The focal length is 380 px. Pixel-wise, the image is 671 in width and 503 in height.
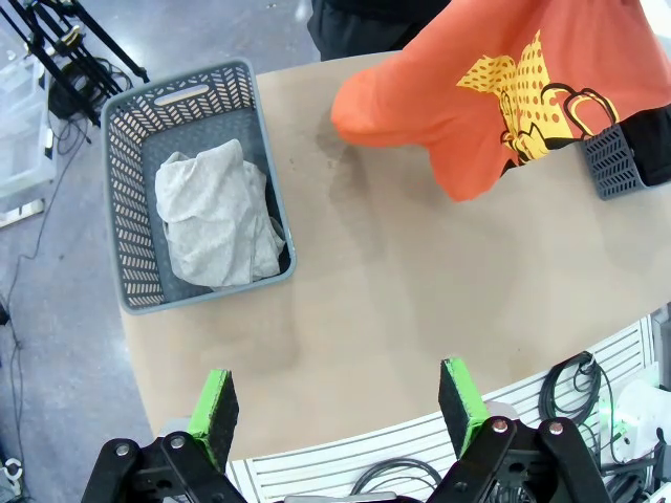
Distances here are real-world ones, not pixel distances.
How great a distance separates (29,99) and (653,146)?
7.444ft

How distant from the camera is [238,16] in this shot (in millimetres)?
1566

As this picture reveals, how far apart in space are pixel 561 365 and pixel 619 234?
29.8cm

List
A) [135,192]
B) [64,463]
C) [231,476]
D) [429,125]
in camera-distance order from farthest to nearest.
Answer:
[64,463]
[231,476]
[135,192]
[429,125]

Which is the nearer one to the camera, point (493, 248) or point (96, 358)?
point (493, 248)

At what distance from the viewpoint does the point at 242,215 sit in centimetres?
45.0

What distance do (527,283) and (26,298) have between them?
1.924m

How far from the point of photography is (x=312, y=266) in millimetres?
549

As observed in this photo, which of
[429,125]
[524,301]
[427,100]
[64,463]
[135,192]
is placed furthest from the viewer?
[64,463]

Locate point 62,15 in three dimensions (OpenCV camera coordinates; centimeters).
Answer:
(-88.3, -77.0, 81.6)

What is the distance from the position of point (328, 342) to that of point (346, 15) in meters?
0.693

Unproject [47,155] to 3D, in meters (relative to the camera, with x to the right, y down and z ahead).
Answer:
(-1.321, -0.445, 1.349)

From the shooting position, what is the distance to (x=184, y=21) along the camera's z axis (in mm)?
1554

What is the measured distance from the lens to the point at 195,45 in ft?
5.037

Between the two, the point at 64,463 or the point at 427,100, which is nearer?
the point at 427,100

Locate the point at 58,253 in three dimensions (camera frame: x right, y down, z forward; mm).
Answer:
(-1236, 5, 1379)

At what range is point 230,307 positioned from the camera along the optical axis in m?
0.536

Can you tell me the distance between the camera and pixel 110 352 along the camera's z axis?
4.389 feet

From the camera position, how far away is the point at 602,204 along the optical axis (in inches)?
23.13

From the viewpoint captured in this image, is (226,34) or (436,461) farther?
(226,34)

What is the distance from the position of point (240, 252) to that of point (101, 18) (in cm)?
207.9

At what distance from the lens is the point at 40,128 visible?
1.288 metres

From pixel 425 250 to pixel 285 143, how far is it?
27.1cm
